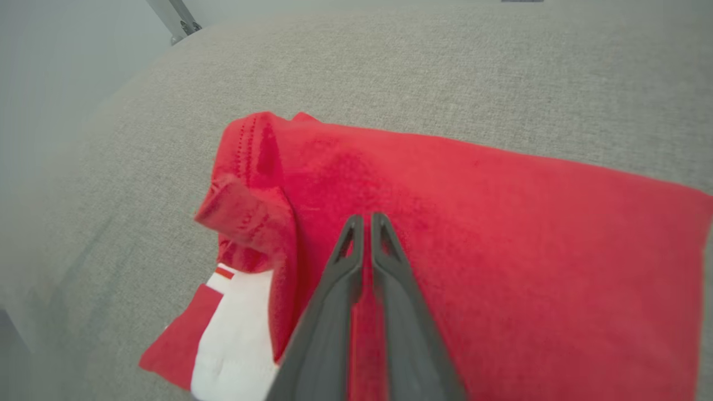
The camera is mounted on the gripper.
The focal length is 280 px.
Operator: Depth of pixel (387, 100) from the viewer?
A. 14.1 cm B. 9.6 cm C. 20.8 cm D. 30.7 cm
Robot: C
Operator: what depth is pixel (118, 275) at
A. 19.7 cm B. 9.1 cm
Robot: A
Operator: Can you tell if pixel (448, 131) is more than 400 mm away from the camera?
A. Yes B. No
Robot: B
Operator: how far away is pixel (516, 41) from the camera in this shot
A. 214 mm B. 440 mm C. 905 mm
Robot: A
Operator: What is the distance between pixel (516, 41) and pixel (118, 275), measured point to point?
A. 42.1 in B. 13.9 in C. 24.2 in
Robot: B
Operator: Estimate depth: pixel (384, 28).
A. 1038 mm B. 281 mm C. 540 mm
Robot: B
